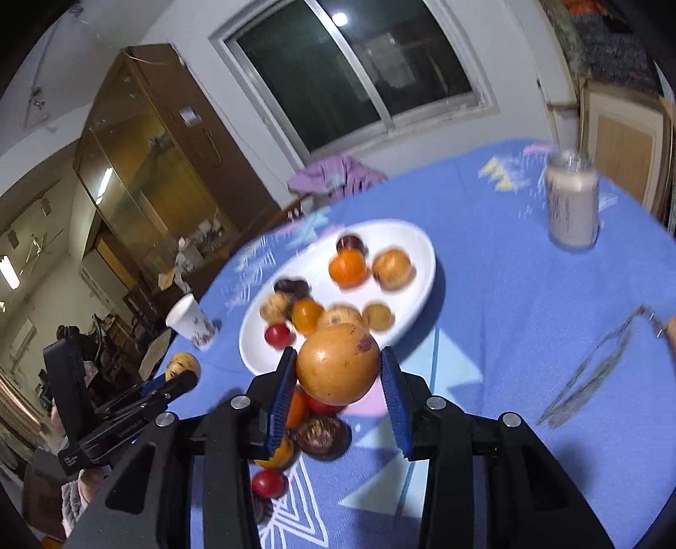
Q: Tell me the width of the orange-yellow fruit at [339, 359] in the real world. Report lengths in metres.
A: 0.037 m
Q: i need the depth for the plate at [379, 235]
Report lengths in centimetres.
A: 35.4 cm
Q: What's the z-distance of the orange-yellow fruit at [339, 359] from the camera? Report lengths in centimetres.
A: 10.7 cm
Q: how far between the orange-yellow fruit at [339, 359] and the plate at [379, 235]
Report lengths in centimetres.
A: 27.3 cm
